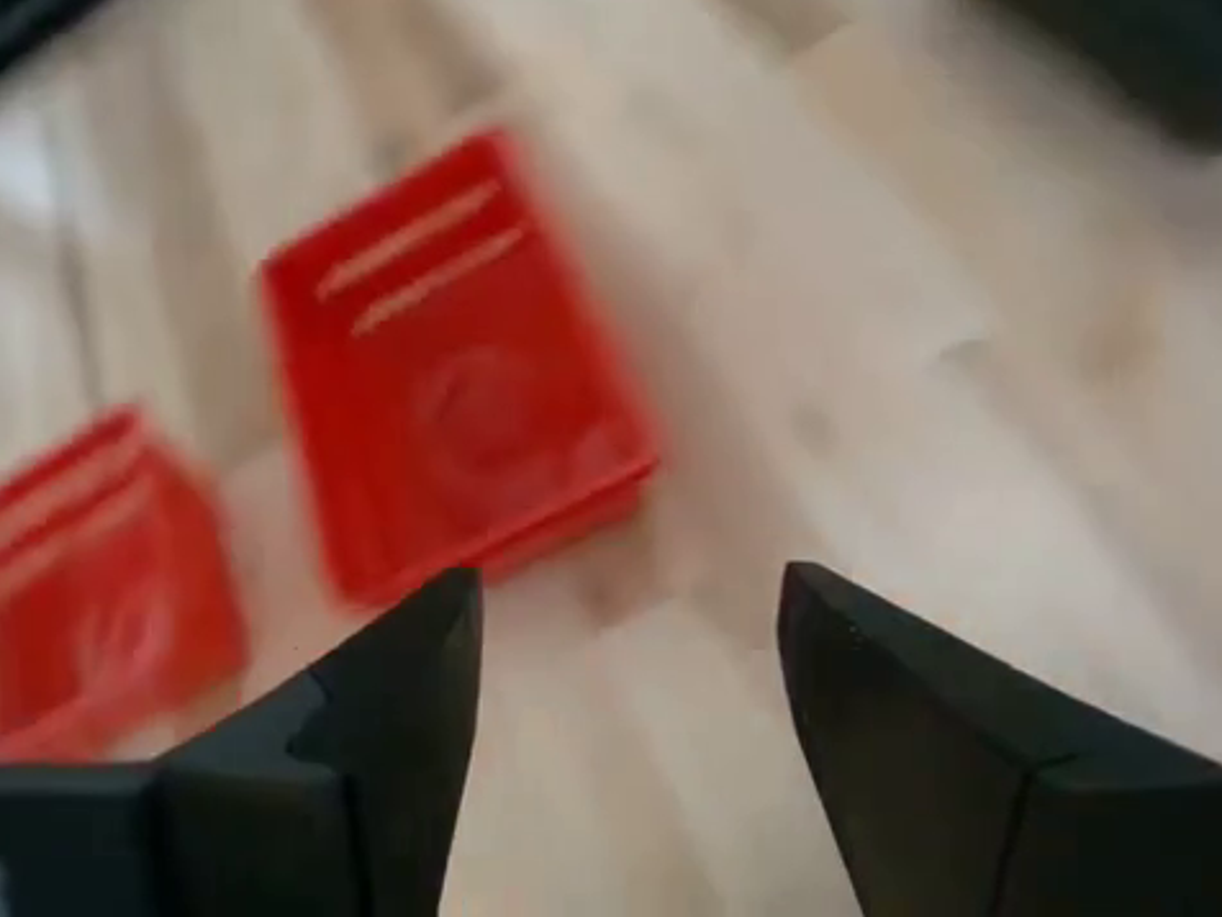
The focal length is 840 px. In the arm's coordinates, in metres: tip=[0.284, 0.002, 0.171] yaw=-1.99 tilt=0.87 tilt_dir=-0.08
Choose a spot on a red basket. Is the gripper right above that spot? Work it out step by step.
Red basket: pixel (460, 401)
Going straight down, the gripper lands at: (795, 756)
Offset right in the picture: about -0.114 m
Offset up in the picture: about 0.140 m
Picture right, in the arm's axes = (cos(yaw), sin(yaw)) = (cos(-1.99), sin(-1.99)) = (-0.407, -0.913)
Picture up, in the arm's axes = (-sin(yaw), cos(yaw)) = (0.913, -0.407)
Move = offset right * picture right + offset up * picture up = -0.114 * (-0.407, -0.913) + 0.140 * (0.913, -0.407) = (0.174, 0.047) m
Target = tip + move = (0.284, 0.002) + (0.174, 0.047) = (0.458, 0.049) m
Length of the move = sqrt(0.174^2 + 0.047^2) = 0.180 m
Lined up (within 0.02 m)? 0.180 >= 0.02, so no
